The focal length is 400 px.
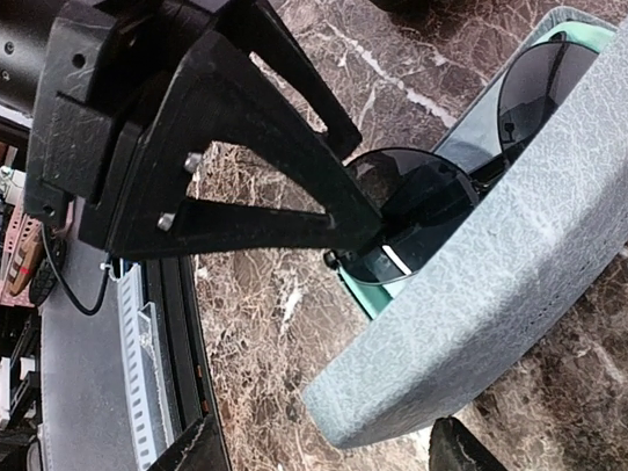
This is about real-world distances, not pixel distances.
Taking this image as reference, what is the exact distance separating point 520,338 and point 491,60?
13.8cm

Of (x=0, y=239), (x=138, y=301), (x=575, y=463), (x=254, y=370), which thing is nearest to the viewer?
(x=575, y=463)

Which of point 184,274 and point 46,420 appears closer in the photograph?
point 184,274

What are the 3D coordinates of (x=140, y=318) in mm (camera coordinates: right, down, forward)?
(-150, 71, 318)

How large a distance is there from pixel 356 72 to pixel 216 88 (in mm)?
172

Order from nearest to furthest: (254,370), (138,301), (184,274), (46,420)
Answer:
(254,370), (184,274), (138,301), (46,420)

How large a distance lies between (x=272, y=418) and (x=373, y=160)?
0.143 meters

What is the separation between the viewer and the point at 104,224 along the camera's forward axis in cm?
9.6

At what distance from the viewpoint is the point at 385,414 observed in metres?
0.077

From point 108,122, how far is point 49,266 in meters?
0.587

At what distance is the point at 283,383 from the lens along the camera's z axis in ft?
0.658

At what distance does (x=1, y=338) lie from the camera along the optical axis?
2036mm

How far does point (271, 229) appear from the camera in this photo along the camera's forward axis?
0.391 ft

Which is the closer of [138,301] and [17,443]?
[138,301]

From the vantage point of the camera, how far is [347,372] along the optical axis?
8.1 centimetres

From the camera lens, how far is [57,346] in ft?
1.605

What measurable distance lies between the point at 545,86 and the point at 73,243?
0.616 meters

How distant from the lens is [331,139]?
0.540 feet

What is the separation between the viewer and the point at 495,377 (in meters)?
0.121

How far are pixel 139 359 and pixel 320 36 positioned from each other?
0.962 ft

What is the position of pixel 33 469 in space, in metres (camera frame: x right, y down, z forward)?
(-0.563, 0.462, 0.560)

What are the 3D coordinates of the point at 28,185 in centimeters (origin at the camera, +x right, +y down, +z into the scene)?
(-7.5, -1.3, 8.5)

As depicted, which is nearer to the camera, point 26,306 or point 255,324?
point 255,324
